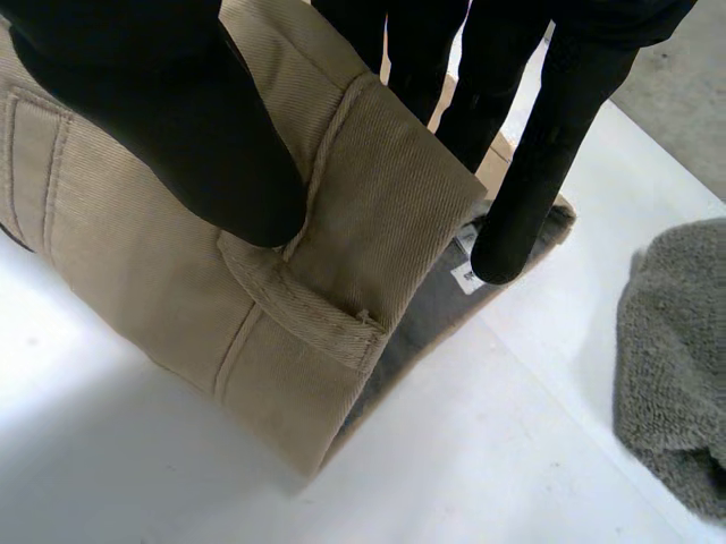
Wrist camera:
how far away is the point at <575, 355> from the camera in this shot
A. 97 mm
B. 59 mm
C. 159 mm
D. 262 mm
D.
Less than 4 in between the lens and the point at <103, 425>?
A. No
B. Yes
A.
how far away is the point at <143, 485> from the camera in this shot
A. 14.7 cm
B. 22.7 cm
A.
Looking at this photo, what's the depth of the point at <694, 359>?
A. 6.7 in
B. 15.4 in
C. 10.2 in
C.
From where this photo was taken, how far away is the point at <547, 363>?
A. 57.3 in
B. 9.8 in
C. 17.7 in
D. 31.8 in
B.
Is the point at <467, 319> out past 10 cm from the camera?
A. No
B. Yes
B.
